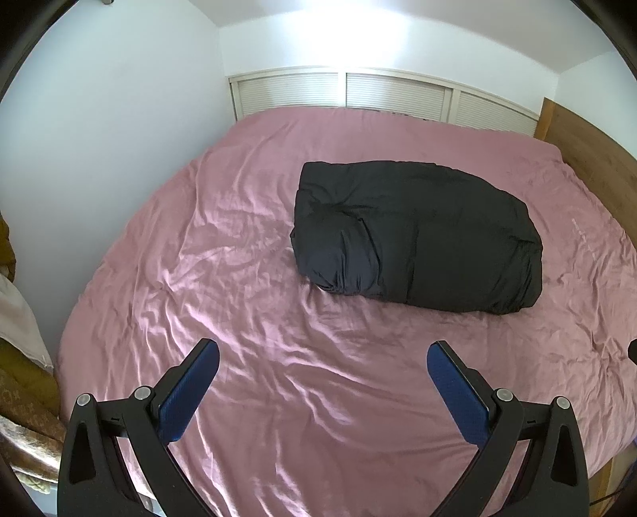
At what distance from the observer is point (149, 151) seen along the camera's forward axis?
34.33 inches

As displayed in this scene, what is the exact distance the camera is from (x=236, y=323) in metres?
0.39

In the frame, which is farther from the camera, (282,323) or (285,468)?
(282,323)

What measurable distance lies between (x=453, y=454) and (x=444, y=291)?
0.27 m

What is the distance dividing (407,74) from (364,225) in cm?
137.5

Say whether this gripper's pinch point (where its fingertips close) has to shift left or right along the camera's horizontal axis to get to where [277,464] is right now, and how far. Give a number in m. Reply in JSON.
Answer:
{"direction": "left", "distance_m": 0.058}

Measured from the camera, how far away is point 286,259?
49.6 centimetres

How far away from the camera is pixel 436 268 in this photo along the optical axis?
37.9cm

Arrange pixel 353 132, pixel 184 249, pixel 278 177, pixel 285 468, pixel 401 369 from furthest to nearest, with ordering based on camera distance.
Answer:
pixel 353 132
pixel 278 177
pixel 184 249
pixel 401 369
pixel 285 468

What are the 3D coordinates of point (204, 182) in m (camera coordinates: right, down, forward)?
(-0.366, -0.275, 0.676)

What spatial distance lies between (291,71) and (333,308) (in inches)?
61.07

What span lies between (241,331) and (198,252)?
22.0cm

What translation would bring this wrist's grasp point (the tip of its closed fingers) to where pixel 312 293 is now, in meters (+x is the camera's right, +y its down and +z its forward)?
(-0.015, 0.010, 0.325)

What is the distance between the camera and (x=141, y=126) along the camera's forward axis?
767 mm

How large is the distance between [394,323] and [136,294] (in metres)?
0.52

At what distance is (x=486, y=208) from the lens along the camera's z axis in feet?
1.36

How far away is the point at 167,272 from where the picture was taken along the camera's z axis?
45.1 cm

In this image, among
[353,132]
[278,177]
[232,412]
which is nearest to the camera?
[232,412]

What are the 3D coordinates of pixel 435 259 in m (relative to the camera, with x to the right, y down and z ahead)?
(0.192, -0.018, 0.381)

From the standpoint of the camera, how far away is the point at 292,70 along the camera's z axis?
1.18 metres

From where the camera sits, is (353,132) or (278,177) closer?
(278,177)

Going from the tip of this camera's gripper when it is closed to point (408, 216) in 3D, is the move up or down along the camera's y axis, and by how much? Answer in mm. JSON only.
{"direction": "up", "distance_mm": 127}

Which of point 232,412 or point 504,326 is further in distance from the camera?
point 504,326

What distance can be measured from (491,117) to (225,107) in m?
1.83

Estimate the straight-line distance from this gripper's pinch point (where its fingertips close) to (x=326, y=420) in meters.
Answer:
0.26

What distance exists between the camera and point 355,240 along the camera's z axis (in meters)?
0.39

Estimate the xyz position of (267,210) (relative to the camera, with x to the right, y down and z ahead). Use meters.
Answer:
(-0.138, -0.151, 0.609)
